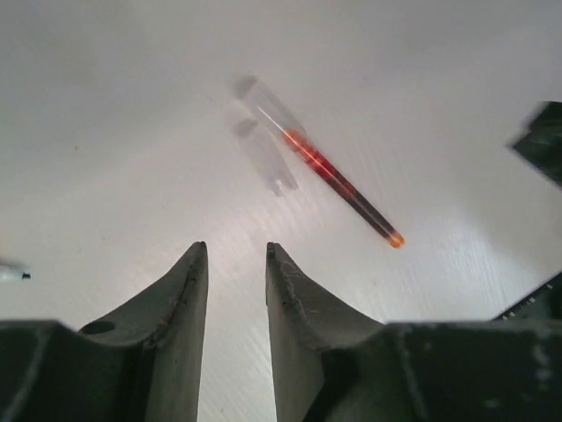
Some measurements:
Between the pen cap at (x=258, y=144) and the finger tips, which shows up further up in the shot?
the pen cap at (x=258, y=144)
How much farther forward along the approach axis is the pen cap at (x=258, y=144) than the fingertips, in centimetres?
8.3
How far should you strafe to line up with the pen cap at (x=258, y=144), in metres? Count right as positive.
0.012
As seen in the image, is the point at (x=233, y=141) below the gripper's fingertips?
no
